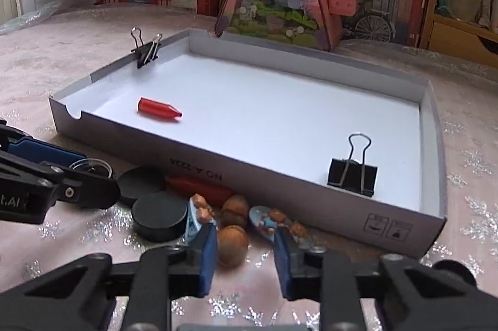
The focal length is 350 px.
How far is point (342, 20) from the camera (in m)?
0.558
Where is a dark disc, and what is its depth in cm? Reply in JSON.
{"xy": [159, 215], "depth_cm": 19.4}
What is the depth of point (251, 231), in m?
0.201
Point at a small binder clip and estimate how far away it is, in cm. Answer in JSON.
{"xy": [348, 175], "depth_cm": 23.3}
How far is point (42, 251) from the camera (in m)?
0.173
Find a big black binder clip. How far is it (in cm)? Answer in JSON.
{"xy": [146, 51], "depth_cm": 35.9}
